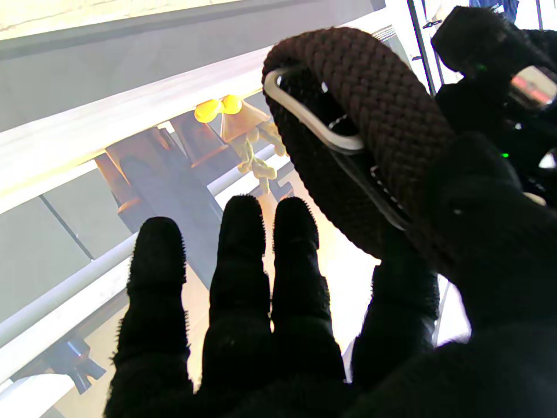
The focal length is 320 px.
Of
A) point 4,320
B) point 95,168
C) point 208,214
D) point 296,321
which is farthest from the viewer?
point 208,214

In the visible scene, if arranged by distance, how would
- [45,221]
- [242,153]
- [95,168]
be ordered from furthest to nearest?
[242,153], [95,168], [45,221]

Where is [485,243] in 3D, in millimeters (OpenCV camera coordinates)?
(41, 7, 61)

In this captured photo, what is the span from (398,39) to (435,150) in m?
1.135

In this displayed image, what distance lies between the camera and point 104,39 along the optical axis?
40.7 cm

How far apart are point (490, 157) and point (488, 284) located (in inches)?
1.38

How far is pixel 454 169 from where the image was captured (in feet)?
0.254

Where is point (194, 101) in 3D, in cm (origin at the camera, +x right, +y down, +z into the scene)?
(-12.4, -15.9, 47.4)

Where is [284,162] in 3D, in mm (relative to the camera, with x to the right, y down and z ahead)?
(12, -84, 570)

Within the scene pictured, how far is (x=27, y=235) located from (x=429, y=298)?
0.373m

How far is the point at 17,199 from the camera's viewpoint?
1.061 feet

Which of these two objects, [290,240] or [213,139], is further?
[213,139]

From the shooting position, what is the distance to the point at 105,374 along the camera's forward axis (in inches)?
13.66

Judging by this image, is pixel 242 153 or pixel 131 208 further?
pixel 242 153

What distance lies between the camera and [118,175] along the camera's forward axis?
1.275ft

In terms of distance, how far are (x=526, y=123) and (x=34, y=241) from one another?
0.407 metres

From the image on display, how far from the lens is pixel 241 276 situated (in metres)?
0.111

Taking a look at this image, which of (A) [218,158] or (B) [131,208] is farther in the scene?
(A) [218,158]

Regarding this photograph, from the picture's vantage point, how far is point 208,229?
44.9 centimetres

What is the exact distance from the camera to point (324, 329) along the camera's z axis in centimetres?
10.8

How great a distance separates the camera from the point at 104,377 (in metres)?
0.347

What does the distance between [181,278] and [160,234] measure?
18mm

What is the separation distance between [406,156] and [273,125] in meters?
0.502
